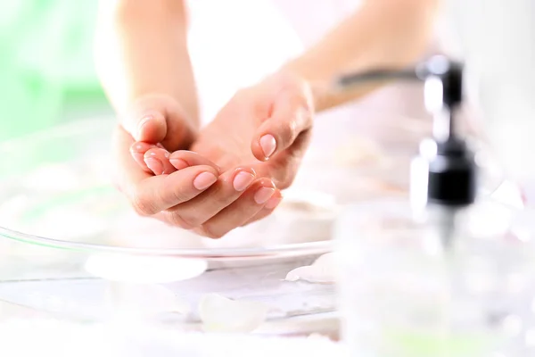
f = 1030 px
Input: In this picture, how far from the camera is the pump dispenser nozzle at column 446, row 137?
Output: 17.7 in
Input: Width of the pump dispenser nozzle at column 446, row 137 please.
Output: 2.0 in
